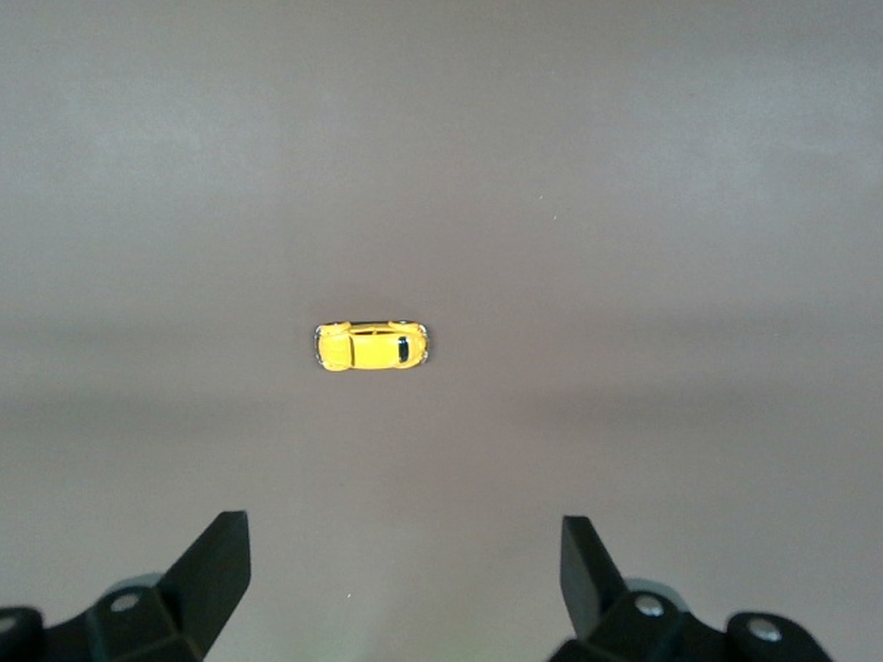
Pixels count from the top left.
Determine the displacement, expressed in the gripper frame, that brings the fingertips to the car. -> 63mm left, 8mm up, 349mm forward.
